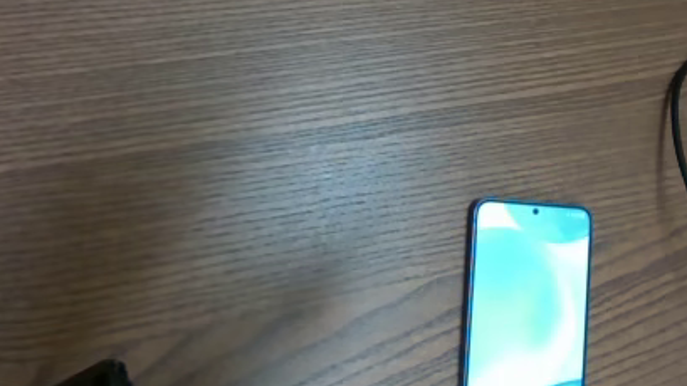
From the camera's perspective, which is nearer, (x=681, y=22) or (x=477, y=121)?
(x=477, y=121)

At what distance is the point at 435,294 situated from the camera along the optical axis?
29.9 cm

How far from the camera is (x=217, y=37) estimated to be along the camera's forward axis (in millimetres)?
285

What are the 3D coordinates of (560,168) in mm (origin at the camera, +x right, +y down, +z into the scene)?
(130, -15, 316)

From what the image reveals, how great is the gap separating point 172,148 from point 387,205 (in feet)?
0.371

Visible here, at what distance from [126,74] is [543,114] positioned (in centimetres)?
22.7

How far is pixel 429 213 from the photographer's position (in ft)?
0.986

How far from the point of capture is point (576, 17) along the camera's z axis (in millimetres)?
323

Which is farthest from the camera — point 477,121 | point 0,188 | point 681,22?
point 681,22

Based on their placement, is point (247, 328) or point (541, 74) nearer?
point (247, 328)

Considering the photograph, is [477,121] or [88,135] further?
[477,121]

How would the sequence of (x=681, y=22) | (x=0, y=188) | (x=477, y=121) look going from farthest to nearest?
(x=681, y=22) > (x=477, y=121) > (x=0, y=188)

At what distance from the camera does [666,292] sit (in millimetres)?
326

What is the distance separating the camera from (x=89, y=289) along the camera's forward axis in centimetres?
27.0

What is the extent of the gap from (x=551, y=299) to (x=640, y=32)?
0.592 ft

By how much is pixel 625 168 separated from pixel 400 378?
0.188 meters

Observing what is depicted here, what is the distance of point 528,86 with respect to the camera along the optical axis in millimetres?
315

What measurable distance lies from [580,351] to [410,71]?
0.188 metres

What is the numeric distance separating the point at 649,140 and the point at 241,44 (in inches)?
9.95

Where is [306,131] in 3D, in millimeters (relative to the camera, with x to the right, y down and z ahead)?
(-19, -32, 291)

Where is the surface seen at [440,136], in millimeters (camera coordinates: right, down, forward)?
(55, -32, 304)

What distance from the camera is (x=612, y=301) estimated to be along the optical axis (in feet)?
1.047

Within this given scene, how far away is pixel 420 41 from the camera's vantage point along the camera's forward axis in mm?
304
